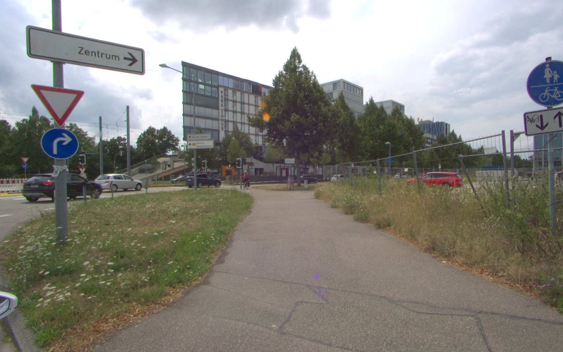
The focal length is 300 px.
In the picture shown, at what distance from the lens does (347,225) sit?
844 centimetres

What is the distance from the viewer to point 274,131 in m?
31.0

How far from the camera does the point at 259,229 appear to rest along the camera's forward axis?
8138mm

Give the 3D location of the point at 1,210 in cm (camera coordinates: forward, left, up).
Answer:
(1228, 1116, -131)

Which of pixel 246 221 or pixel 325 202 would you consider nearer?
pixel 246 221

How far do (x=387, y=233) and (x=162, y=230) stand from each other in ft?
17.5

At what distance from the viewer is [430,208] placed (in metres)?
6.94

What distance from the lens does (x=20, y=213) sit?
38.3 ft

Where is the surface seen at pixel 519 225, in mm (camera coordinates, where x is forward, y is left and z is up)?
(3828, -3044, -601)

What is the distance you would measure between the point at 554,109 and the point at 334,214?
7.40m

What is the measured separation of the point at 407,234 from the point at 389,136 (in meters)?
43.3

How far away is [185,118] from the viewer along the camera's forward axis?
3079 inches

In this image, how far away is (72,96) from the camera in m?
6.17

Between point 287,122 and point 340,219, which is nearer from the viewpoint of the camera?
point 340,219

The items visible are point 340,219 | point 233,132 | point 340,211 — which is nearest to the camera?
point 340,219

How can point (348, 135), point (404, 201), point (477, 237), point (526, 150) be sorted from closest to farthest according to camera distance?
point (526, 150)
point (477, 237)
point (404, 201)
point (348, 135)

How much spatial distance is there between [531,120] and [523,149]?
0.59 m

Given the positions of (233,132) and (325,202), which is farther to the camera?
(233,132)

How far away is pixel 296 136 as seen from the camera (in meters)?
30.4

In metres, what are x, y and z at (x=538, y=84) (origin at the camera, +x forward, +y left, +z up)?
(4.19, -3.59, 1.23)

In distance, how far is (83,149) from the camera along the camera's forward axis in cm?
623

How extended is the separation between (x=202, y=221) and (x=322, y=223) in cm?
338

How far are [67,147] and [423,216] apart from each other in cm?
736
